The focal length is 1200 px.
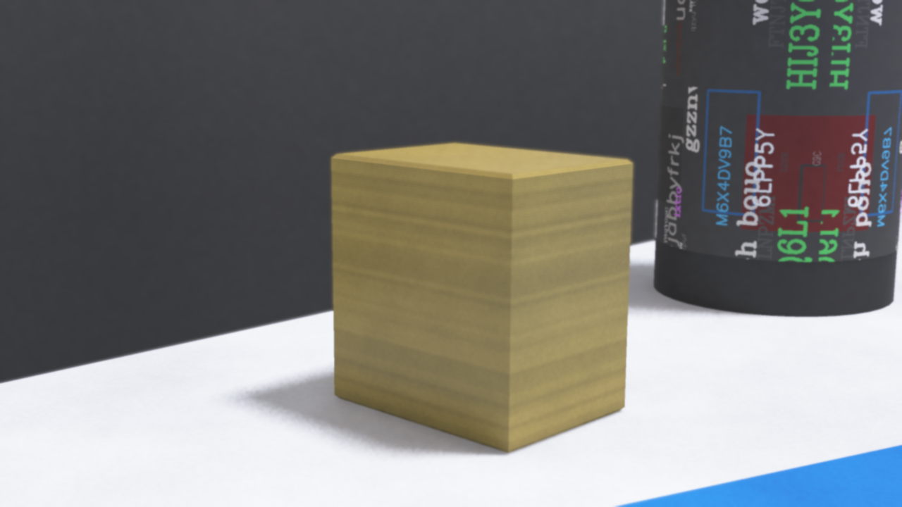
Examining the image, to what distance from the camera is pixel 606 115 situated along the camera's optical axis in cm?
68.7

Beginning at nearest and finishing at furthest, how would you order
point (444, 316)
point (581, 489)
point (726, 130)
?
1. point (581, 489)
2. point (444, 316)
3. point (726, 130)

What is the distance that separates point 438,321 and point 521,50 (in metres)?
0.42

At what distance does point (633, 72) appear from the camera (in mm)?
701

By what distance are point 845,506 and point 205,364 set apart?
144mm

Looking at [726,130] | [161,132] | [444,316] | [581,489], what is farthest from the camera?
[161,132]

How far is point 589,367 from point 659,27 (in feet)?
1.71

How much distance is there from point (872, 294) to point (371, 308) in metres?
0.16

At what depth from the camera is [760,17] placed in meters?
0.31

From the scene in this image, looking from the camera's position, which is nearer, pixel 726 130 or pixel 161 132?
pixel 726 130

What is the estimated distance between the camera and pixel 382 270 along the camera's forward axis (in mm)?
230

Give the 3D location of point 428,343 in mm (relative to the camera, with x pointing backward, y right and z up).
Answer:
(-224, -4, -17)

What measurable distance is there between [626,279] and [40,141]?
0.913ft

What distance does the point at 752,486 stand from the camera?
0.20 metres

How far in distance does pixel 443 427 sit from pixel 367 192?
0.154 ft

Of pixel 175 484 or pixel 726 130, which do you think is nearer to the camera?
pixel 175 484

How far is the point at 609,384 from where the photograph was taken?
0.23 metres

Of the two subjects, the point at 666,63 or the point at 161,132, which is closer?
the point at 666,63

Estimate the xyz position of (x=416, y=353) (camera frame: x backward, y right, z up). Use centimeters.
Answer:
(-22.7, -0.6, -1.9)

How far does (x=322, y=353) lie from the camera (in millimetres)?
280

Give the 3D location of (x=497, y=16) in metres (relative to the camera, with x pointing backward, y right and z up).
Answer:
(-0.608, 0.023, 0.121)

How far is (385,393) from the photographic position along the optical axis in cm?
23.4

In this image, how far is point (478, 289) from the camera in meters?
0.21
